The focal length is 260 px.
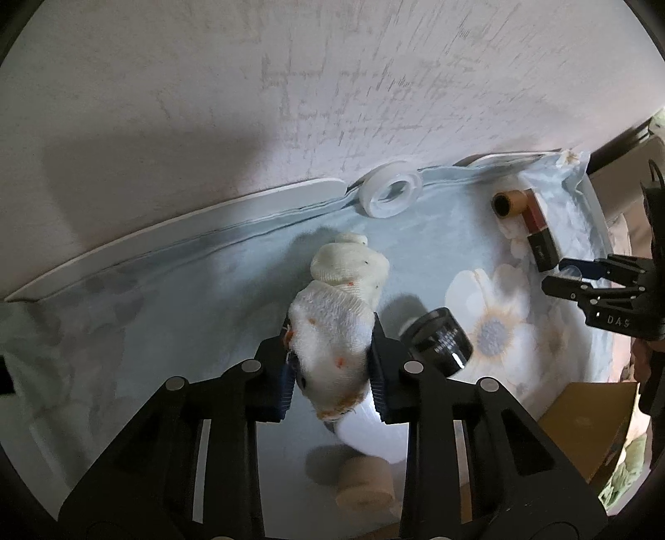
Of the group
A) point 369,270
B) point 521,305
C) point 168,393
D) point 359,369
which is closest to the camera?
point 168,393

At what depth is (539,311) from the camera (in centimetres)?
16.5

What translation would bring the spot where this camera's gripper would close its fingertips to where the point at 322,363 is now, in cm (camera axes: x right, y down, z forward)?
(-0.4, 0.3, -4.0)

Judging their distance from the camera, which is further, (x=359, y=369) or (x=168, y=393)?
(x=359, y=369)

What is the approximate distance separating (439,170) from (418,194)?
0.105 feet

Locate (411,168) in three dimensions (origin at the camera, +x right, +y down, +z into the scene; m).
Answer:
(0.049, -0.058, 0.147)

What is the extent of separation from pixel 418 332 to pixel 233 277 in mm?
100

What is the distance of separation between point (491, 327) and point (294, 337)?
13.9 centimetres

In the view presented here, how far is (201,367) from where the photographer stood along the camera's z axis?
110mm

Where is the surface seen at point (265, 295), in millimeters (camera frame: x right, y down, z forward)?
(-34, 17, 126)

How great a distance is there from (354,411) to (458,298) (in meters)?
0.09

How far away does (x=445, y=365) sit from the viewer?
0.12 metres

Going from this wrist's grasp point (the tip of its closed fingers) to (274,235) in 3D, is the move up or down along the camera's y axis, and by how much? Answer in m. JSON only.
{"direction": "up", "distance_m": 0.049}

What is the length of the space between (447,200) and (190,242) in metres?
0.17

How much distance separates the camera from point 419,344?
0.405 ft

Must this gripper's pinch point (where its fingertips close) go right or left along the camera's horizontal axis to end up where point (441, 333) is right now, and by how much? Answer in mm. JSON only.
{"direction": "right", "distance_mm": 55}

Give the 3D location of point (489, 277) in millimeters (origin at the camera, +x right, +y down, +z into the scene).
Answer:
(112, 12, 159)

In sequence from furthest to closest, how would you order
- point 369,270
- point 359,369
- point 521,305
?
1. point 521,305
2. point 369,270
3. point 359,369

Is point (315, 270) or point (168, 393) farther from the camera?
point (315, 270)

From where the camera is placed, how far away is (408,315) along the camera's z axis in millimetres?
139

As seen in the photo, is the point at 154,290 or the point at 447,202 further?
the point at 447,202

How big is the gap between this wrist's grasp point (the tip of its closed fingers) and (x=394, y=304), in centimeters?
3.7

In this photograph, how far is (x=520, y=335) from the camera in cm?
15.5

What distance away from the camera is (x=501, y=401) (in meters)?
0.05

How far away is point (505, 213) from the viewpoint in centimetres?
17.7

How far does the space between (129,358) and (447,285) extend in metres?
0.20

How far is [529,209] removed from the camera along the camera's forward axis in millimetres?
186
